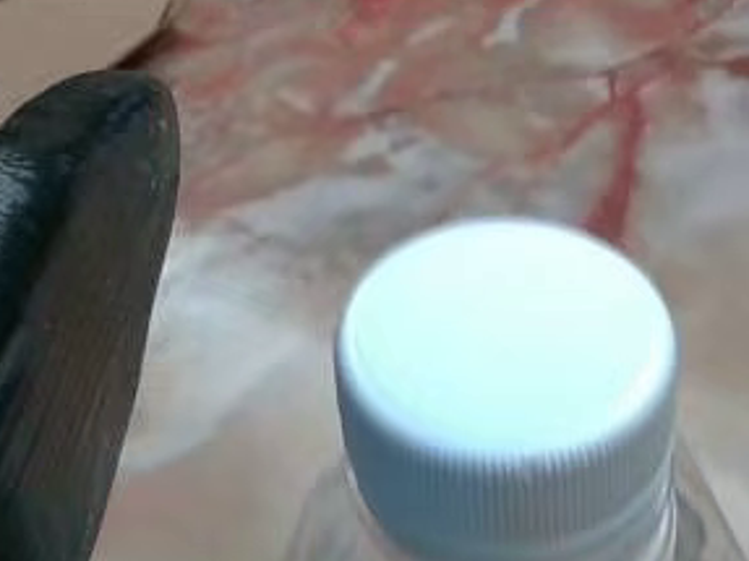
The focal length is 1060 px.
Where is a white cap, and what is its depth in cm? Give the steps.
Location: (504, 350)
Edges: (340, 399), (674, 399)
Apparent span = 674 - 340 = 334 px
Real span ≈ 2.7 cm
Depth = focal length × real span / apparent span = 1060 × 2.7 / 334 = 8.6 cm
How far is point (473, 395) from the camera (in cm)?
8.6
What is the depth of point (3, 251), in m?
0.065
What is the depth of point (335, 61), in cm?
40.6
